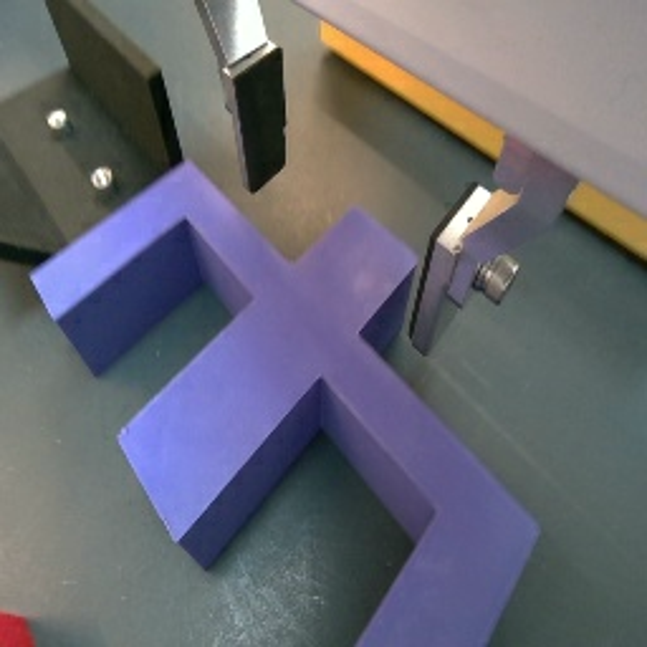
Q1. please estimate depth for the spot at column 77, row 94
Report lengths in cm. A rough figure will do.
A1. 23cm

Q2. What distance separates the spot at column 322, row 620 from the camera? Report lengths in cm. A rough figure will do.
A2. 12cm

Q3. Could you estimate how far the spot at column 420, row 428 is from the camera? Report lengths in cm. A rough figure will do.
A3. 11cm

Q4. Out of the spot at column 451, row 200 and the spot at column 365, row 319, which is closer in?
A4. The spot at column 365, row 319

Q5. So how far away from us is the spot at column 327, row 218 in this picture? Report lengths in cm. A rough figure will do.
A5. 19cm

